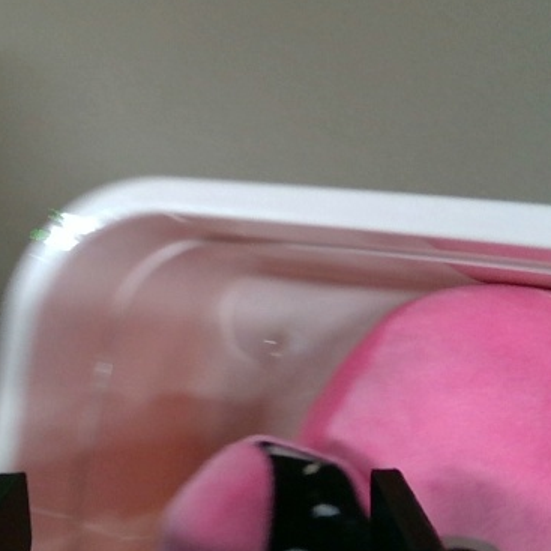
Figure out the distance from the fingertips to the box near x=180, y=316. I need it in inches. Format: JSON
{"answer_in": 5.5}
